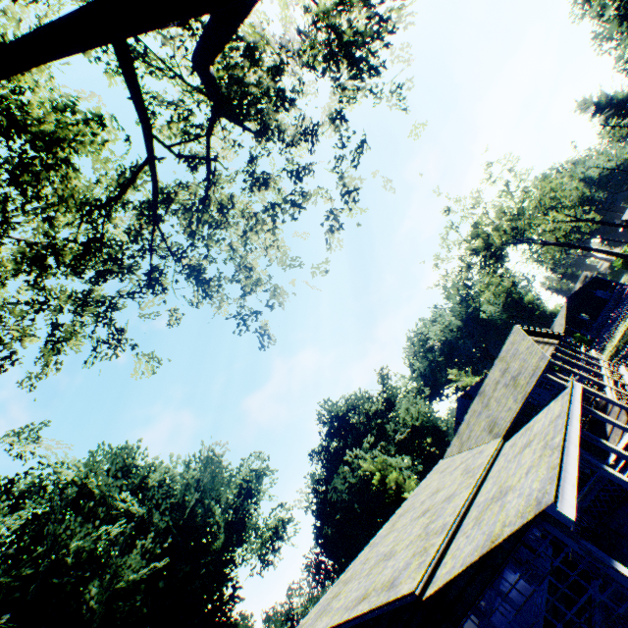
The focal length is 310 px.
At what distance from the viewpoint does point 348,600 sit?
9.73 meters

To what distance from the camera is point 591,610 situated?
18.5 feet

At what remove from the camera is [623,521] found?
1170 cm

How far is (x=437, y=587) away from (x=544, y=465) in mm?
3658

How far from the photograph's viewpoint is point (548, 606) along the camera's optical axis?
6043mm

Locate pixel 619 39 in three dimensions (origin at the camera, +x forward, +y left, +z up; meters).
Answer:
(70.38, -68.51, 61.47)

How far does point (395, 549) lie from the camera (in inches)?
427

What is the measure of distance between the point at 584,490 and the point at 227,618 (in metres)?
38.2

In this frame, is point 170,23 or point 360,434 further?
point 360,434

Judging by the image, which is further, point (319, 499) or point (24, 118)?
point (319, 499)

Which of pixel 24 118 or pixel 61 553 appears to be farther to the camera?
pixel 61 553

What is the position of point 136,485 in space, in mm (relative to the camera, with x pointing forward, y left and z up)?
(30891, 17424, -16845)

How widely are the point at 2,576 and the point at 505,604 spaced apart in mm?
32041

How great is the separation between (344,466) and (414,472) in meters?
9.72

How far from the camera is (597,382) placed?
48.4 ft

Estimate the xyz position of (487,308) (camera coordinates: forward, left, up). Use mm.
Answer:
(79250, -43711, 1362)

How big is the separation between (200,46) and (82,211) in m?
6.58

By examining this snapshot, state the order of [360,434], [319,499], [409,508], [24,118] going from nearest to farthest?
[24,118] < [409,508] < [360,434] < [319,499]

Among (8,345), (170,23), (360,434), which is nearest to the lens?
(170,23)

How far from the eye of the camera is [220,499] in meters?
35.5

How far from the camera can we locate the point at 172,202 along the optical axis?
1015 cm

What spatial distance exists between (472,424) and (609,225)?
211ft

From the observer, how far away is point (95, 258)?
930 centimetres
